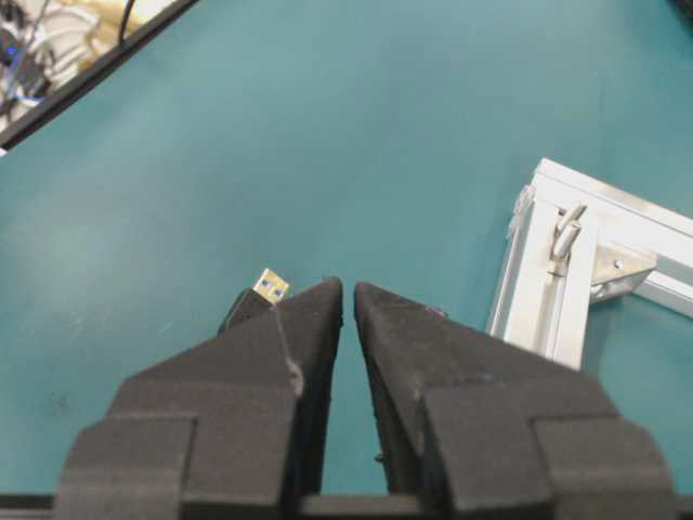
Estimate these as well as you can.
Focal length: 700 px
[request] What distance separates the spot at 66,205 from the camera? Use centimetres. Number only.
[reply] 27
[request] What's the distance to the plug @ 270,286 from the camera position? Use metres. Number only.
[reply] 0.27
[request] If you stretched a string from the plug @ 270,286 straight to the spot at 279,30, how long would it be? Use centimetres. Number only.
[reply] 18
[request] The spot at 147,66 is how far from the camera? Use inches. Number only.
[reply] 13
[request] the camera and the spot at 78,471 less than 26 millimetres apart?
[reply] No
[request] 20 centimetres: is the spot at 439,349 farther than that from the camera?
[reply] No
